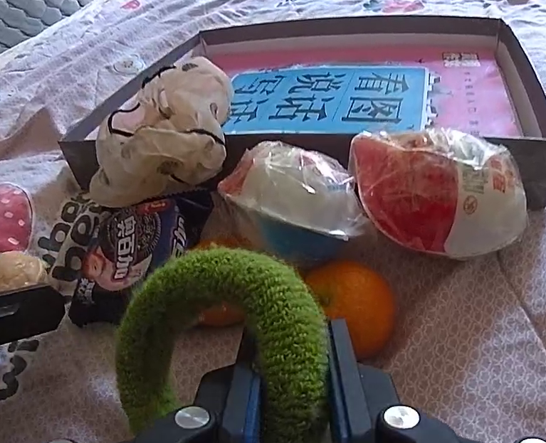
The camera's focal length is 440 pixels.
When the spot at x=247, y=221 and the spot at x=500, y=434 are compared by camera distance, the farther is the spot at x=247, y=221.
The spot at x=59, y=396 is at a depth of 16.2 centimetres.
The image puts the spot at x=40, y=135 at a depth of 37.3 centimetres.
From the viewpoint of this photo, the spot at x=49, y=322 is 15.3 centimetres away.
